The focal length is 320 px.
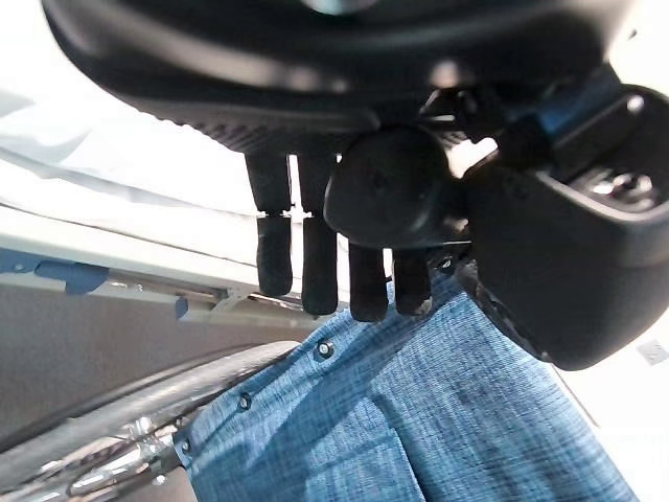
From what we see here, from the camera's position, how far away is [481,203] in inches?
2.67

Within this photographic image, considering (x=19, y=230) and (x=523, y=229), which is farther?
(x=19, y=230)

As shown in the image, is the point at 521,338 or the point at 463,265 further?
the point at 463,265

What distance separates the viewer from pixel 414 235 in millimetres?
77

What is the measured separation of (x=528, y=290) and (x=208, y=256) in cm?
30.0

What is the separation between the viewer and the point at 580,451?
0.519 ft

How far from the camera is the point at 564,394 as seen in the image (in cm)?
18.6

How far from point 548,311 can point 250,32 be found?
0.232ft

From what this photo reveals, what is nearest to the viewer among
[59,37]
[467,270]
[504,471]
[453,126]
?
[59,37]

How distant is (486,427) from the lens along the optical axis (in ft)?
0.65

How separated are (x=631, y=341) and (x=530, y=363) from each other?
0.403ft

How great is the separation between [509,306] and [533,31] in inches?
2.03

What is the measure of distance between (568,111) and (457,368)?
184mm

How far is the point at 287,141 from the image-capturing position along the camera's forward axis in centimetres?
7.6

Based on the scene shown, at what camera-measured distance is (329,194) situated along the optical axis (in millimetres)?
84

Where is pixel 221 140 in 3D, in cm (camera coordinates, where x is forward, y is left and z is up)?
(7.5, 3.0, 2.8)

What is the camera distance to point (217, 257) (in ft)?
1.04

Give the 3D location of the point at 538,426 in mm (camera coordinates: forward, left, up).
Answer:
(163, -97, -85)

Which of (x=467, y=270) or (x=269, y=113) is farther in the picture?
(x=467, y=270)

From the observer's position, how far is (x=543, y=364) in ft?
0.54

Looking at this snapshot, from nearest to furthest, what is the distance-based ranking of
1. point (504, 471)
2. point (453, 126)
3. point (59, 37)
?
point (59, 37), point (453, 126), point (504, 471)

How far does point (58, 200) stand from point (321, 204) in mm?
246

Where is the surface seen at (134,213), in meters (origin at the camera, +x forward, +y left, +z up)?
(0.267, 0.179, 0.039)
